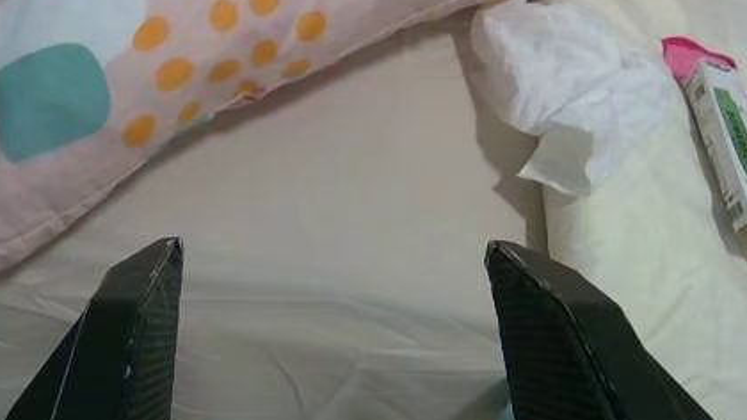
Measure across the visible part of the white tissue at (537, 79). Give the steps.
Actual span ≈ 12.1 cm
Edges: (471, 29), (628, 149)
Apparent span = √((628 − 471)² + (149 − 29)²) = 198 px
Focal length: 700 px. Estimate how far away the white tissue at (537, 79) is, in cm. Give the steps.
Depth = focal length × actual span / apparent span = 700 × 12.1 / 198 = 42.8 cm
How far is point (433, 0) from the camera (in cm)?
38.0
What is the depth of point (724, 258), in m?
0.403
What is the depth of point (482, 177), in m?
0.425
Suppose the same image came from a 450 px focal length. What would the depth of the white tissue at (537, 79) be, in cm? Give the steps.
Depth = focal length × actual span / apparent span = 450 × 12.1 / 198 = 27.5 cm
